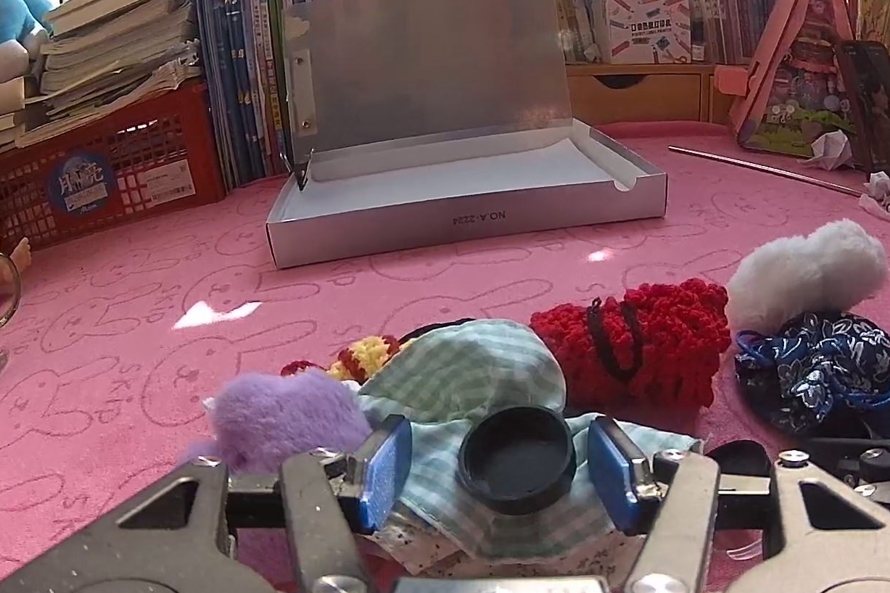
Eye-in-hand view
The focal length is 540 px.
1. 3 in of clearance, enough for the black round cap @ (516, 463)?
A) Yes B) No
A)
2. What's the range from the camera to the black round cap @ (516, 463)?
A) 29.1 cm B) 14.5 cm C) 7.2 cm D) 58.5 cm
B)
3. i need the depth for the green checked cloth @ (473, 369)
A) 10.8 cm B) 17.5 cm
B)
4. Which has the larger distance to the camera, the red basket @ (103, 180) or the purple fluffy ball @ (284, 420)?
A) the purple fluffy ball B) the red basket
B)
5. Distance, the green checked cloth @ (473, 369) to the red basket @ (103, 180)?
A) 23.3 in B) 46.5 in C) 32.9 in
A)
